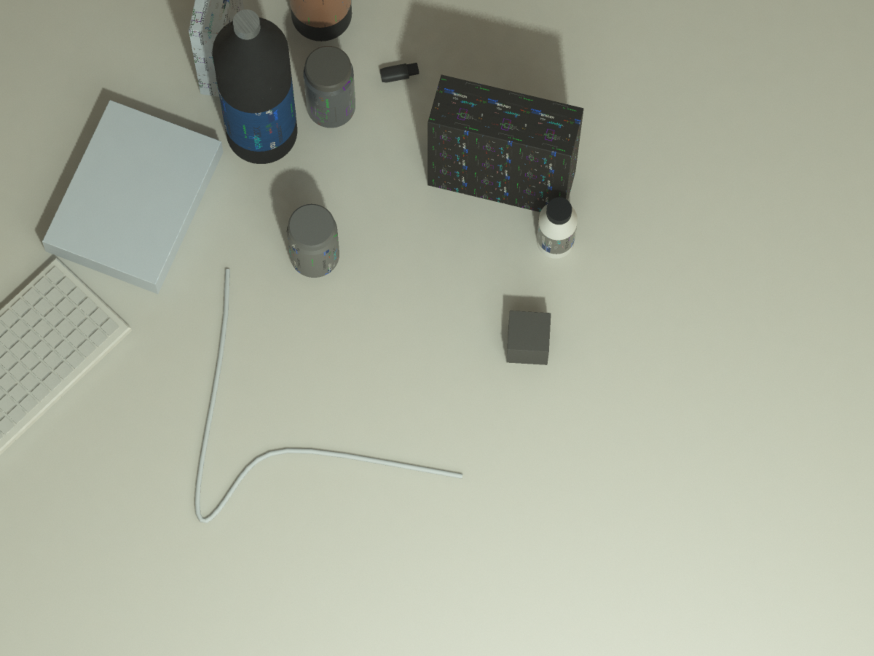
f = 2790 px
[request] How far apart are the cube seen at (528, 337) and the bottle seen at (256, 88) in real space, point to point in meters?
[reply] Looks like 0.44 m.
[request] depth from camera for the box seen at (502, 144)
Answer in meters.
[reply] That's 3.23 m.
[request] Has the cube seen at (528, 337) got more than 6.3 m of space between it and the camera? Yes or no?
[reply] no
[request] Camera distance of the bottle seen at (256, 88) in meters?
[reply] Looks like 3.20 m.
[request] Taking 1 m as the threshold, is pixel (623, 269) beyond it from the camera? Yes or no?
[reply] yes
